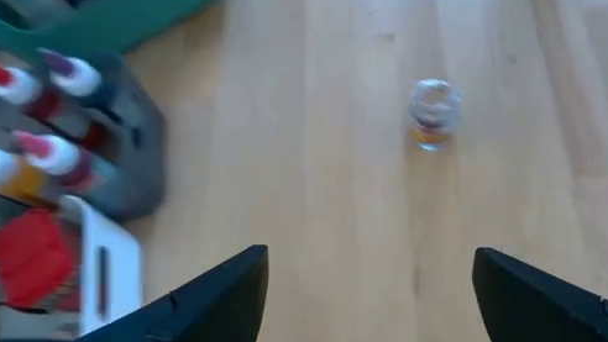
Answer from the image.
Q: distance between the jar located at [433, 114] and pixel [14, 271] in metres? Roughly is fine. About 0.33 meters.
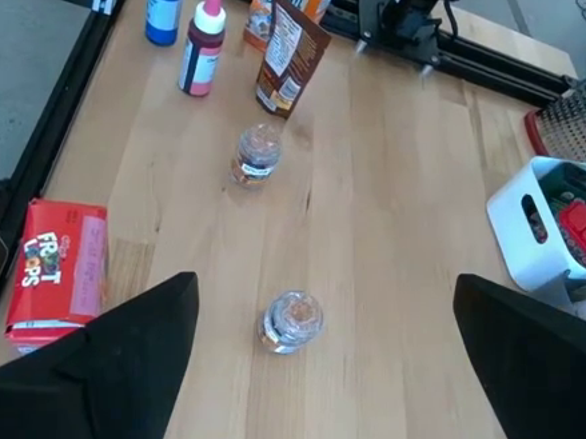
Q: distance between the red cereal box located at [56, 271] and pixel [279, 83] in metres? Roughly is fine. About 0.31 meters.
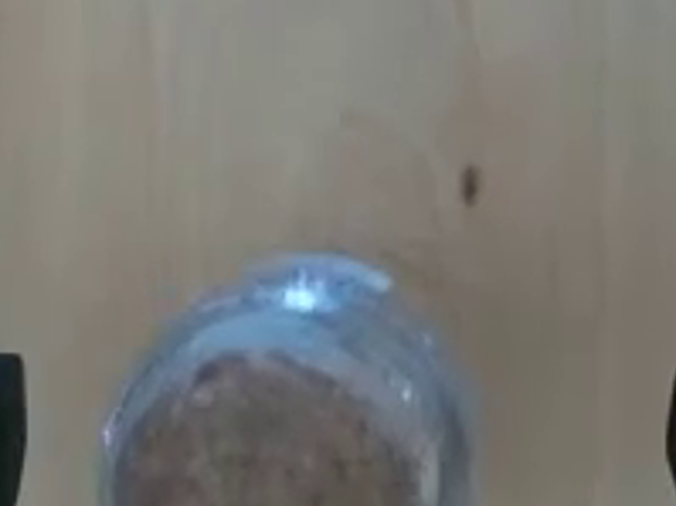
Q: distance between pixel [660, 28] and the cork-topped spice jar located at [283, 456] in metres? Roughly is fine. About 0.09 meters.
